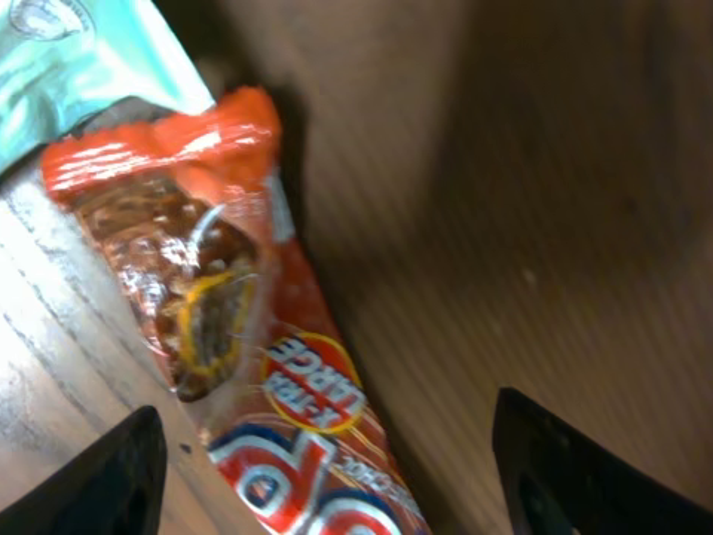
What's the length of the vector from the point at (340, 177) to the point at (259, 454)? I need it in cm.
7.1
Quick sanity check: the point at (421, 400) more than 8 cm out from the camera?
yes
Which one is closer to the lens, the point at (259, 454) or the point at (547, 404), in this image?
point at (259, 454)
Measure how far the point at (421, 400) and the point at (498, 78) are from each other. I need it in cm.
9.2
